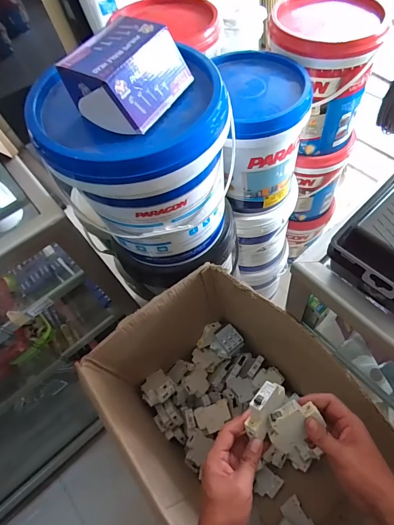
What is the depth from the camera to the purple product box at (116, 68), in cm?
46.4
